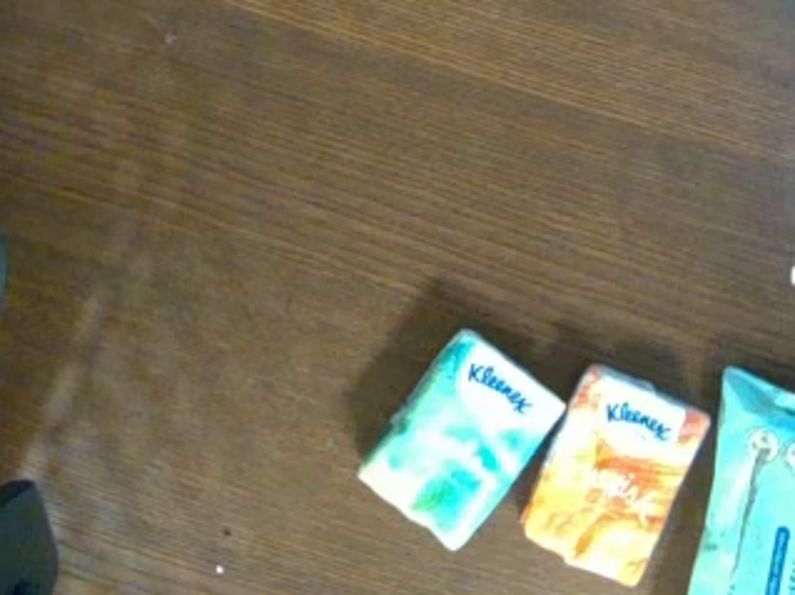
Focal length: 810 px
width across the packet located at (x=482, y=412)	2.1 inches
the packet located at (x=482, y=412) actual length	2.9 inches
viewer distance to the packet located at (x=482, y=412)	12.9 inches
